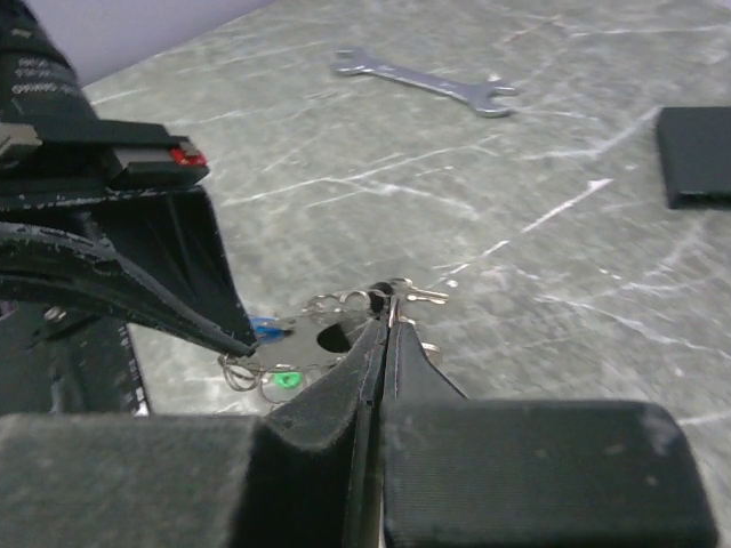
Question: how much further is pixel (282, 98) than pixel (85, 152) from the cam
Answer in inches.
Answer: Seen from the camera, pixel (282, 98) lies further off than pixel (85, 152) by about 15.4 in.

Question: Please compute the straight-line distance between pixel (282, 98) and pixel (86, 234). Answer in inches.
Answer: Pixel (282, 98) and pixel (86, 234) sit about 17.0 in from each other.

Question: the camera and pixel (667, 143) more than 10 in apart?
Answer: Yes

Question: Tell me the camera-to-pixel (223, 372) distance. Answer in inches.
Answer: The range from the camera to pixel (223, 372) is 16.0 in.

